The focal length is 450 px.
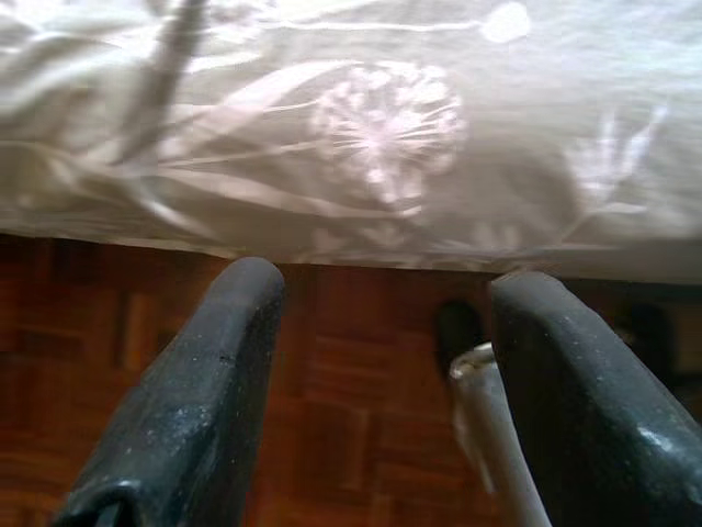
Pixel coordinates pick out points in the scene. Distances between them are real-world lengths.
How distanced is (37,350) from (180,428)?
3.358 feet

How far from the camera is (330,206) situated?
283 millimetres

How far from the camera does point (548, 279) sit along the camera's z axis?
9.1 cm

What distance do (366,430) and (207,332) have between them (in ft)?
2.314

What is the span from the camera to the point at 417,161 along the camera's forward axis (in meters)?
0.262

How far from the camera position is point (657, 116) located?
0.236 m

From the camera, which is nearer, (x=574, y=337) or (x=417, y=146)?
(x=574, y=337)

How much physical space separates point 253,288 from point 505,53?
0.740 feet

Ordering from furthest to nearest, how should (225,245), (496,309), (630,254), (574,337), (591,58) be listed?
1. (225,245)
2. (630,254)
3. (591,58)
4. (496,309)
5. (574,337)

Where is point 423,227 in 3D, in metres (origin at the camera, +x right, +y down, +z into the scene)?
(0.047, -0.023, 0.286)

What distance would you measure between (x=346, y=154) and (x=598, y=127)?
14.1 cm

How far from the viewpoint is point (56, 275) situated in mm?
871

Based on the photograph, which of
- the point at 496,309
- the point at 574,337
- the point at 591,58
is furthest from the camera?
the point at 591,58

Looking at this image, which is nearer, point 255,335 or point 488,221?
point 255,335

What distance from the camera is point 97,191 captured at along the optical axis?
0.292 meters

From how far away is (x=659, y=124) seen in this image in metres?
0.237

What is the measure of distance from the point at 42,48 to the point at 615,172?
0.346 m

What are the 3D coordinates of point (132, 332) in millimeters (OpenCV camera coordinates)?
(-422, 132, 851)

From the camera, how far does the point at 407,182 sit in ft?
0.880

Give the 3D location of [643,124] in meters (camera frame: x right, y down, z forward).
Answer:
(0.159, -0.075, 0.238)

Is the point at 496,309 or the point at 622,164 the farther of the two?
the point at 622,164

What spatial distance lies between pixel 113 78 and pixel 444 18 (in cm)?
19.7

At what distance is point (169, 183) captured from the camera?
0.285 m
